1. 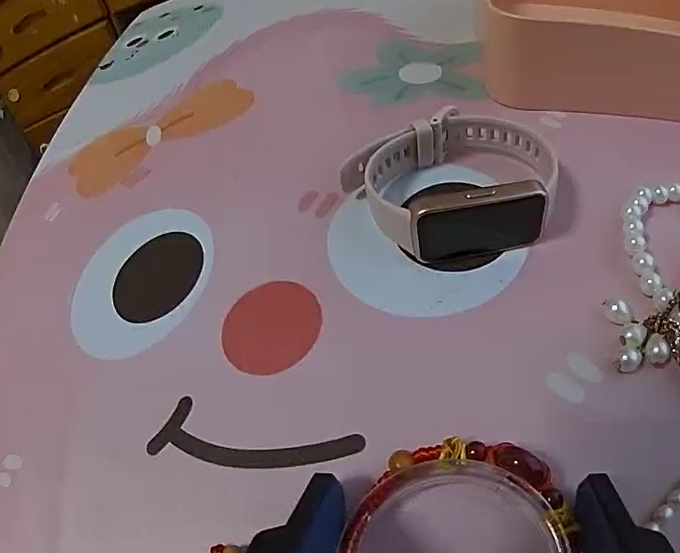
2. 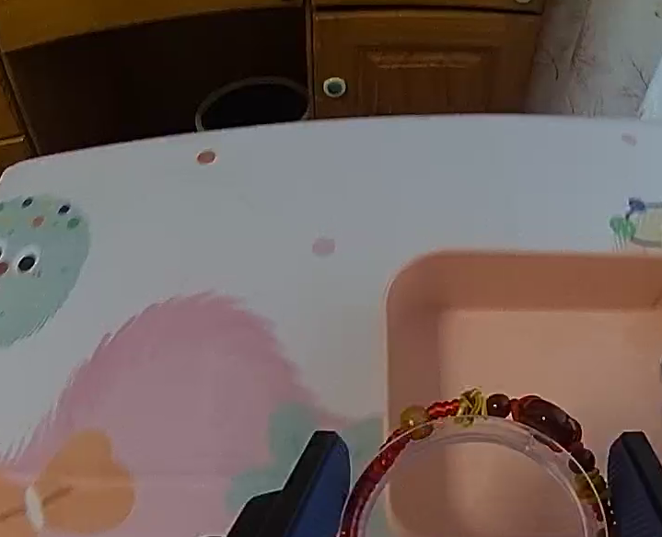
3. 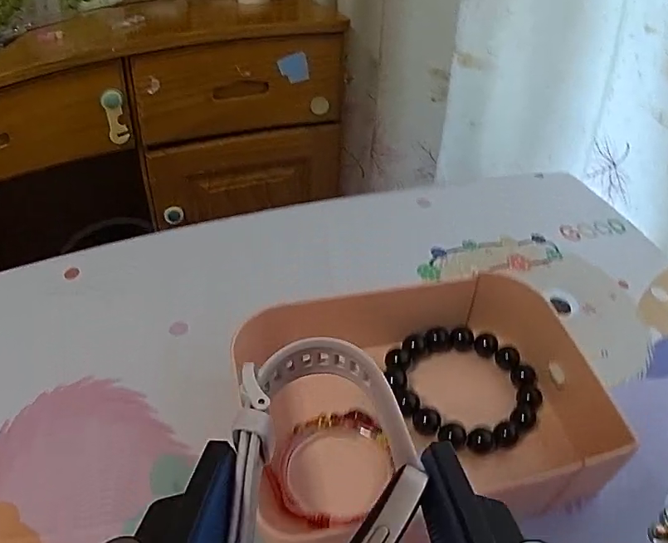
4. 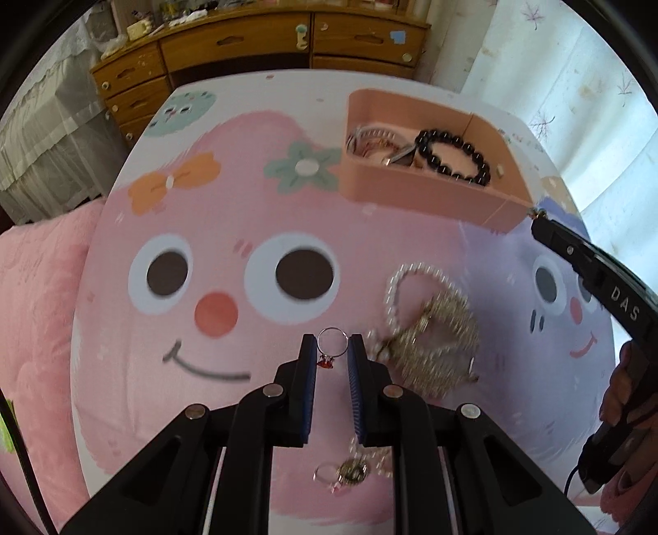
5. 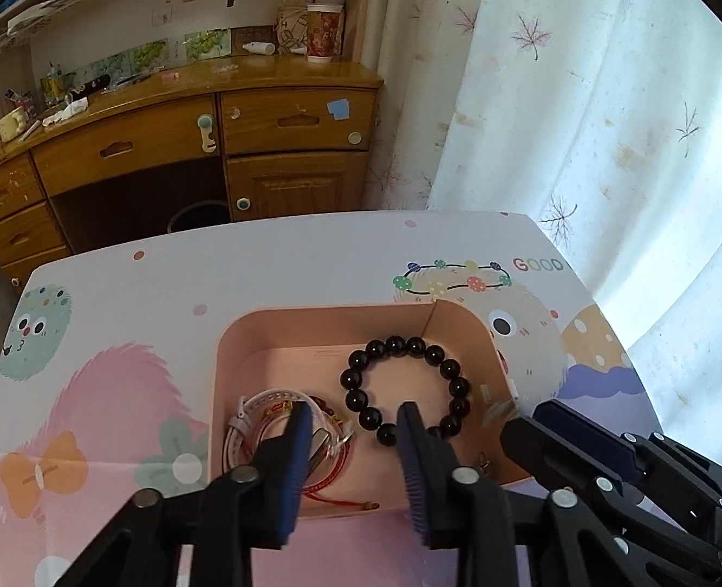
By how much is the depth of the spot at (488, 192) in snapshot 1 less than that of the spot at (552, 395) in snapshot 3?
0.125 m

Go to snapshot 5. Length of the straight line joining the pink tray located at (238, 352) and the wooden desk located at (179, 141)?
0.622 m

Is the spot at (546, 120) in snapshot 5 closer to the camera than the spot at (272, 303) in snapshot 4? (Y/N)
N

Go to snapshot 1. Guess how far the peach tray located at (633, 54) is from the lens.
0.166 m

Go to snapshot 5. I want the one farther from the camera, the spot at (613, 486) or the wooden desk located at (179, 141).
the wooden desk located at (179, 141)

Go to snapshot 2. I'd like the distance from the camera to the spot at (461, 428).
0.119 m

